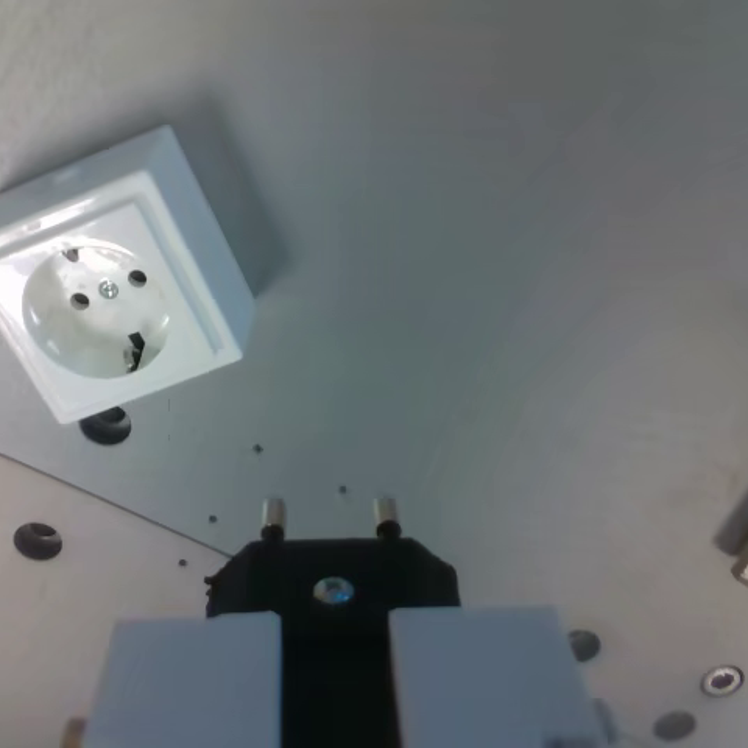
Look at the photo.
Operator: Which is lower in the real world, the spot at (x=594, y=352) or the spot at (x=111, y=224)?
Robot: The one that's lower is the spot at (x=594, y=352).
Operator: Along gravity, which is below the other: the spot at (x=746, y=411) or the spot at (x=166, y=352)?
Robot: Of the spot at (x=746, y=411) and the spot at (x=166, y=352), the spot at (x=746, y=411) is lower.
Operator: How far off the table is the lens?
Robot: The lens's height over the table is 29.3 cm.
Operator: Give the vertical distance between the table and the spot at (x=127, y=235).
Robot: Relative to the table, the height of the spot at (x=127, y=235) is 4.9 cm.
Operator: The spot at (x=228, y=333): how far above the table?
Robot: The spot at (x=228, y=333) is 4.7 cm above the table.
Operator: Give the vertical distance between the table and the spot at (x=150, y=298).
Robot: Measured up from the table, the spot at (x=150, y=298) is at 3.5 cm.
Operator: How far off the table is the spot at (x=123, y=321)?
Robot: The spot at (x=123, y=321) is 3.3 cm above the table.
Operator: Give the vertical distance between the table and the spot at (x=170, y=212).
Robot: Measured up from the table, the spot at (x=170, y=212) is at 4.5 cm.
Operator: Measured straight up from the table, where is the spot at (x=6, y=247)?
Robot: The spot at (x=6, y=247) is 4.6 cm above the table.
